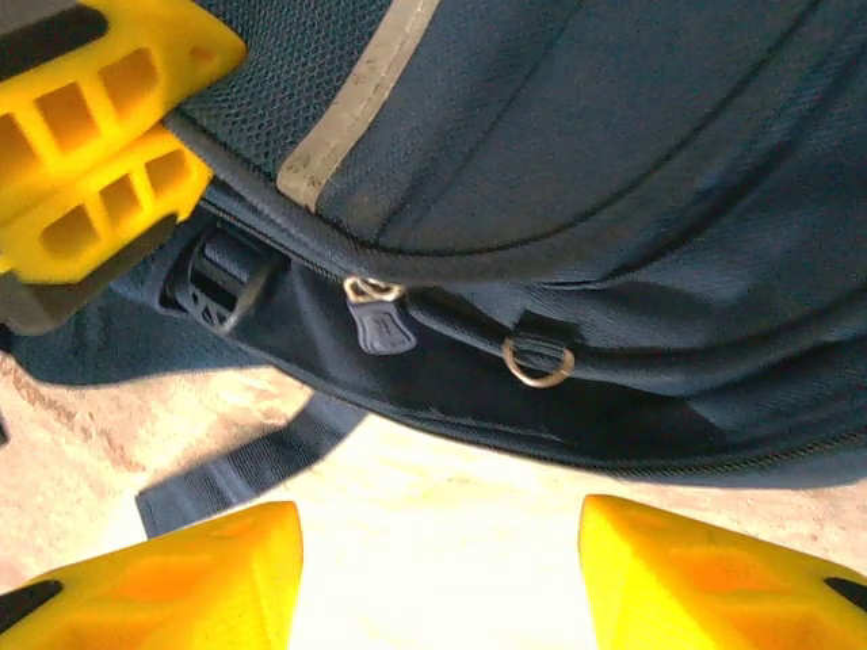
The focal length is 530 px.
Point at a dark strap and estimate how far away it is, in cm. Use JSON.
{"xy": [226, 481], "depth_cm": 24.4}
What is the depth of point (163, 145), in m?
0.10
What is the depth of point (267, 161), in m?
0.10
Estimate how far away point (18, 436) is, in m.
0.29
